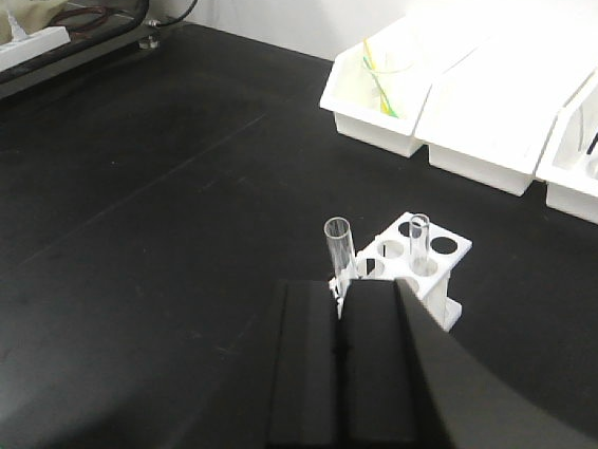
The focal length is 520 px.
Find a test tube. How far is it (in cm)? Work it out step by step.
Pixel: (418, 224)
Opposite edges: (419, 213), (419, 274)
Size in the image = 274 - 213 = 61 px
True size ≈ 4.9 cm
Distance from the camera = focal length * true size / size in the image = 520 * 4.9 / 61 = 41.8 cm
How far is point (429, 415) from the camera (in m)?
0.073
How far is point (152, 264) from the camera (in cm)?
62.6
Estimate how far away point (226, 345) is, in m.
0.525
